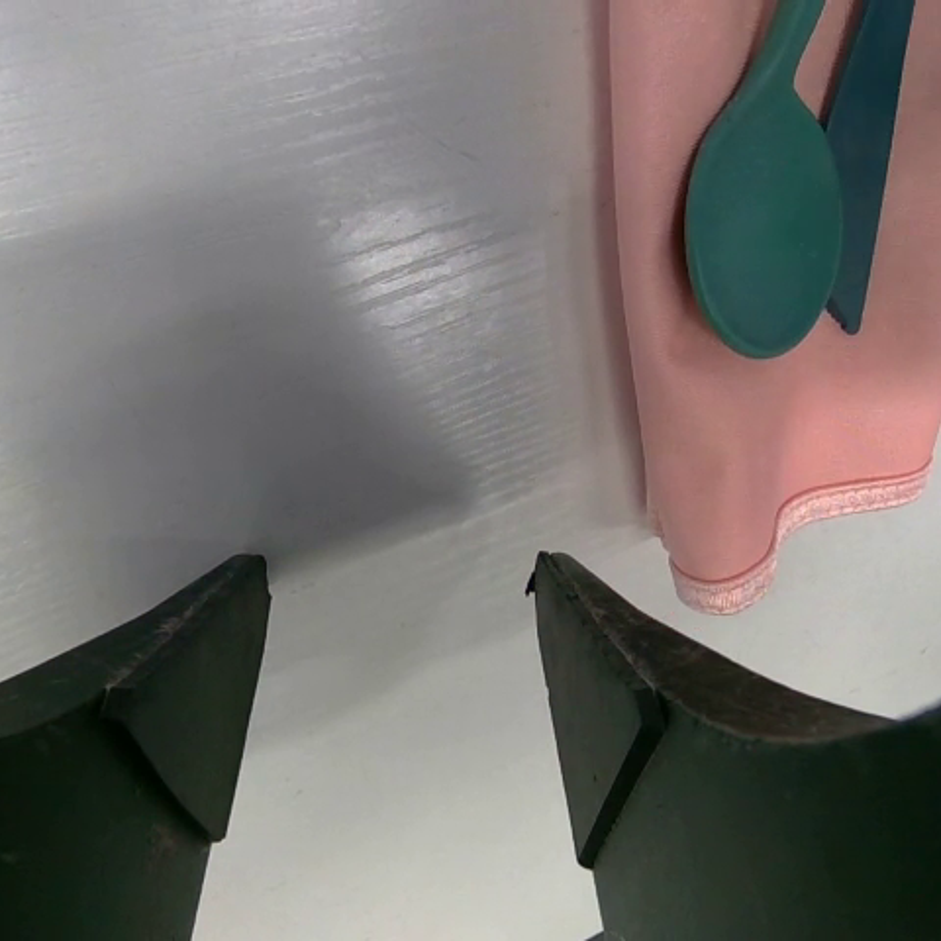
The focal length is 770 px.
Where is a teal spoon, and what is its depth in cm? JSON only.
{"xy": [765, 191], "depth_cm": 13.3}
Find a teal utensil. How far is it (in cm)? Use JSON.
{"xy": [865, 102], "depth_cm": 13.6}
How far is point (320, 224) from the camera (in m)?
0.123
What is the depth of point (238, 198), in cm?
11.7
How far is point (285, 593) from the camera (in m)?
0.157
